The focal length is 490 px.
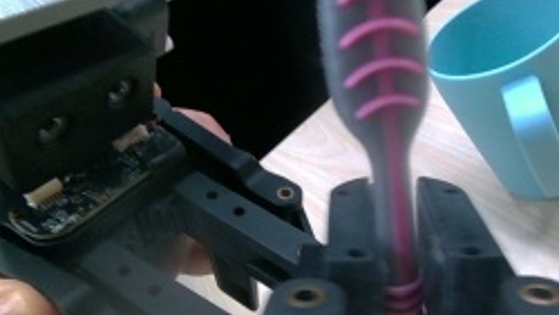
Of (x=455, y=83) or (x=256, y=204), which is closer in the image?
(x=256, y=204)

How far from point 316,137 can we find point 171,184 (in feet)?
1.164

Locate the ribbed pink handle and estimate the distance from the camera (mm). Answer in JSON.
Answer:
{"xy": [394, 135], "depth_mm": 79}

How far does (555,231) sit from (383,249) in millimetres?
213

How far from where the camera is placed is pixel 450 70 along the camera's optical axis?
0.281 m

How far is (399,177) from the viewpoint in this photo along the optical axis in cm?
8.1

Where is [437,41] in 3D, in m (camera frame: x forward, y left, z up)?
(0.279, -0.093, 0.068)

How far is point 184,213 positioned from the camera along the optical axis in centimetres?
16.3

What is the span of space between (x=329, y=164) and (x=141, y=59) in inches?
12.48

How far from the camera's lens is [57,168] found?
144 millimetres

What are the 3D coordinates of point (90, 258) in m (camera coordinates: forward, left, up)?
(0.136, 0.050, -0.027)

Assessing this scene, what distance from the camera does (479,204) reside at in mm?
299

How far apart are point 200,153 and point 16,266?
2.46 inches

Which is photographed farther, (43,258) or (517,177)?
(517,177)

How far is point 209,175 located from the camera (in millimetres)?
173

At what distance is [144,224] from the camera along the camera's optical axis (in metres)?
0.157

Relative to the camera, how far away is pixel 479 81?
0.222 meters

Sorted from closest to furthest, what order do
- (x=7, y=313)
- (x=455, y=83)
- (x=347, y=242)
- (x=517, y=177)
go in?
(x=347, y=242)
(x=7, y=313)
(x=455, y=83)
(x=517, y=177)
